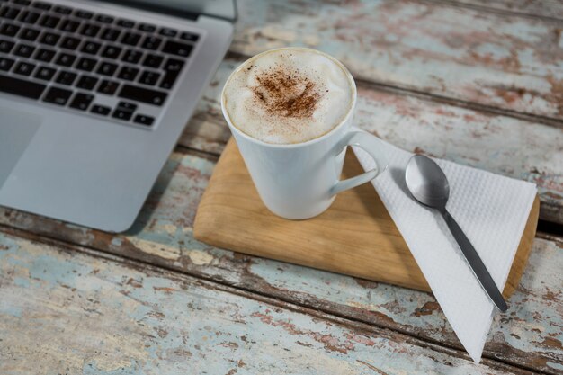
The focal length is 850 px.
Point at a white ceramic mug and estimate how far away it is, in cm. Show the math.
Location: (306, 165)
Edge pixels: (250, 174), (379, 150)
Apparent size = sqrt((379 - 250)**2 + (174 - 150)**2) = 131 px
Physical size ~ 9.0 cm
Distance from the camera = focal length * physical size / apparent size = 850 * 9.0 / 131 = 58.4 cm
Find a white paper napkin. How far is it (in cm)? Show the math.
Location: (440, 249)
Edge pixels: (388, 143), (479, 359)
Apparent size = sqrt((479 - 388)**2 + (359 - 143)**2) = 234 px
Physical size ~ 17.0 cm
Distance from the camera = focal length * physical size / apparent size = 850 * 17.0 / 234 = 61.8 cm
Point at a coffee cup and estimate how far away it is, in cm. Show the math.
Location: (297, 129)
Edge pixels: (270, 51), (324, 209)
Apparent size = sqrt((324 - 270)**2 + (209 - 51)**2) = 167 px
Physical size ~ 11.2 cm
Distance from the camera = focal length * physical size / apparent size = 850 * 11.2 / 167 = 57.0 cm
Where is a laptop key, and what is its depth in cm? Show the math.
Location: (142, 94)
Edge pixels: (120, 91), (165, 99)
Apparent size = sqrt((165 - 120)**2 + (99 - 91)**2) = 46 px
Physical size ~ 3.9 cm
Distance from the camera = focal length * physical size / apparent size = 850 * 3.9 / 46 = 72.1 cm
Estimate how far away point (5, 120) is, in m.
0.708
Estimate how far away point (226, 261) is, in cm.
64.7
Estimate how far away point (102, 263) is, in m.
0.652
